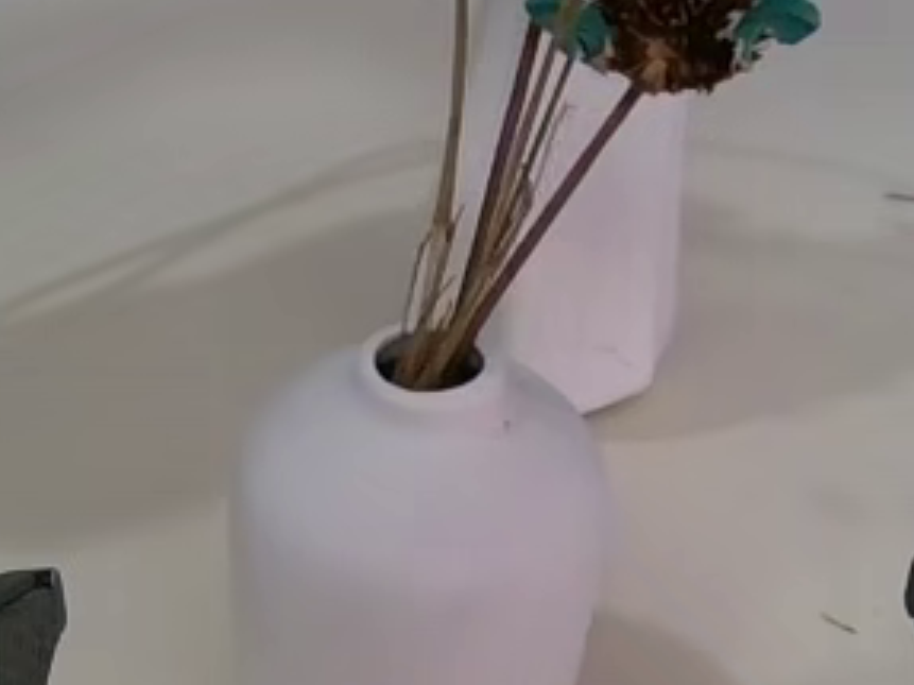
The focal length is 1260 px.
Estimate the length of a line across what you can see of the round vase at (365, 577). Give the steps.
Real span: about 6.7 cm
Edge pixels: (233, 550), (589, 625)
Span in the image = sqrt((589 - 233)^2 + (625 - 550)^2) = 364 px
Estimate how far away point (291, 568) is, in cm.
21.8
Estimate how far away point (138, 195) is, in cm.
44.5
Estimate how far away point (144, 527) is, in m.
0.32
